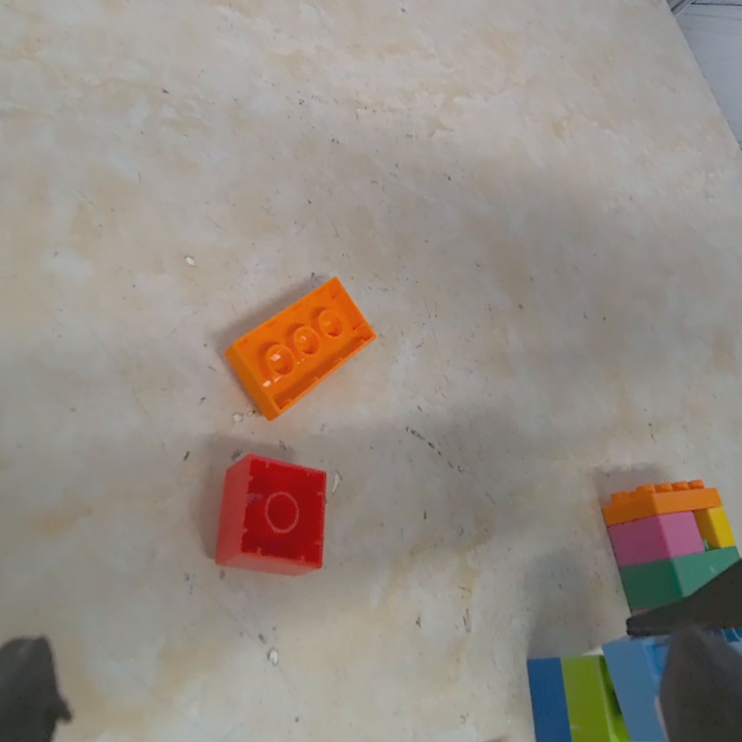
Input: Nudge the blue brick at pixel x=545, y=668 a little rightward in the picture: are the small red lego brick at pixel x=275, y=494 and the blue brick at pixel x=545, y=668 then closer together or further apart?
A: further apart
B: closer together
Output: A
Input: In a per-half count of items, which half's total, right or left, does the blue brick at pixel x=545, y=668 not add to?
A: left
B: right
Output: A
